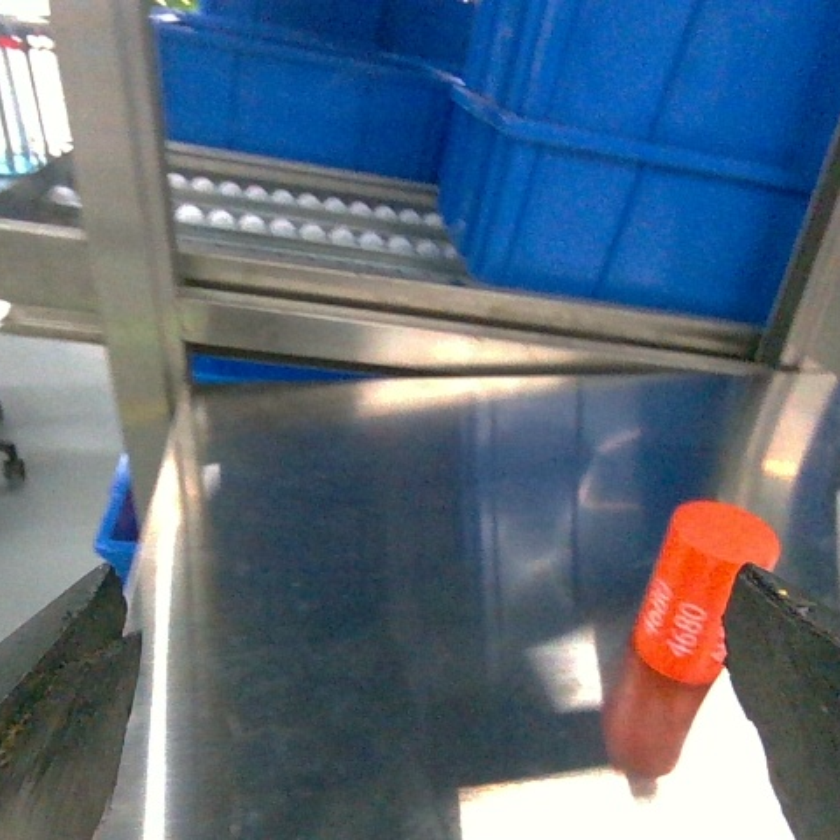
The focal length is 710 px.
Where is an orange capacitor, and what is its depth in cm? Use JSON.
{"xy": [713, 538], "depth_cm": 33.2}
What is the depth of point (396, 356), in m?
0.663
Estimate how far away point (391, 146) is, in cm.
111.1
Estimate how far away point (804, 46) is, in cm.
61.8
